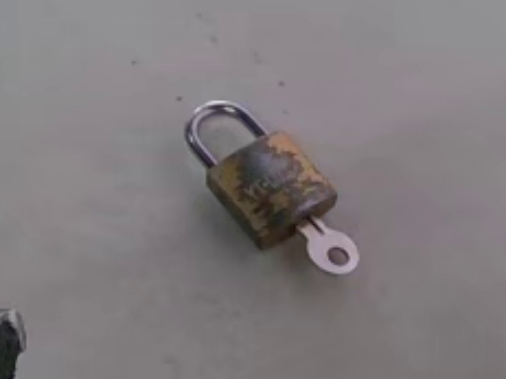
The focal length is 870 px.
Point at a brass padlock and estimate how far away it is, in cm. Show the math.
Position in the image: (266, 182)
Endpoints: (236, 221), (308, 160)
Apparent size = √((308 - 236)² + (221 - 160)²) = 94 px
Real size ≈ 2.4 cm
Depth = focal length · real size / apparent size = 870 · 2.4 / 94 = 22.2 cm
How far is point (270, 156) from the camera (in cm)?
21.7
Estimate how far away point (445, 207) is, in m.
0.23
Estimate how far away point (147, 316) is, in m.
0.21
